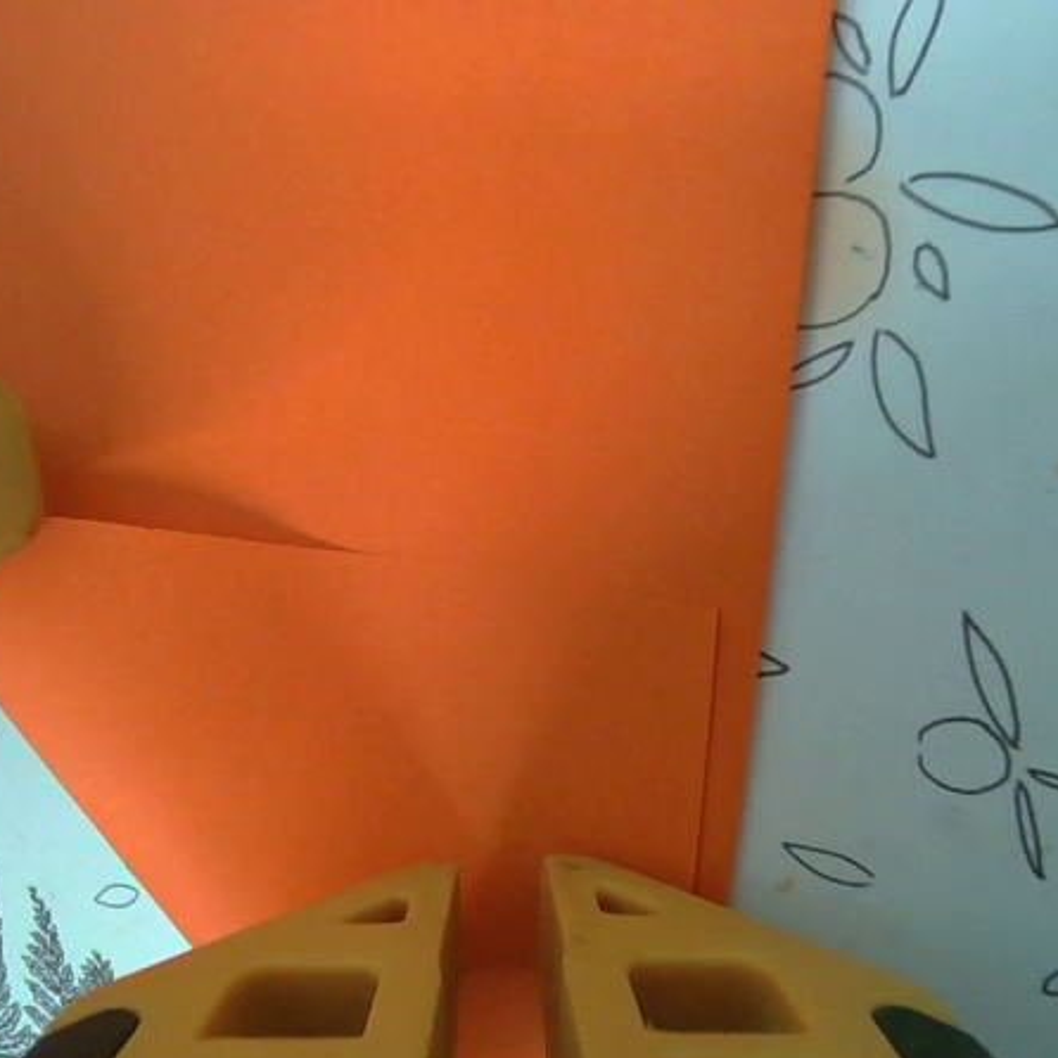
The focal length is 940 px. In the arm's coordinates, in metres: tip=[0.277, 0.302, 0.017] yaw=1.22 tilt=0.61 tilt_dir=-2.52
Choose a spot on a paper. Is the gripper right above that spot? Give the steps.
Paper: at (378, 357)
Going straight down, the gripper lands at: (503, 908)
Error right in the image: about -0.012 m
Error up in the image: about 0.054 m
Image right, in the arm's axes = (cos(yaw), sin(yaw)) = (cos(1.22), sin(1.22)) = (0.344, 0.939)
Image up, in the arm's axes = (-sin(yaw), cos(yaw)) = (-0.939, 0.344)
Move = error right * image right + error up * image up = -0.012 * (0.344, 0.939) + 0.054 * (-0.939, 0.344) = (-0.055, 0.007) m
Goal = tip + move = (0.277, 0.302) + (-0.055, 0.007) = (0.222, 0.309) m
Length of the move = sqrt((-0.055)^2 + 0.007^2) = 0.055 m
Lined up (within 0.02 m)? 0.055 >= 0.02, so no
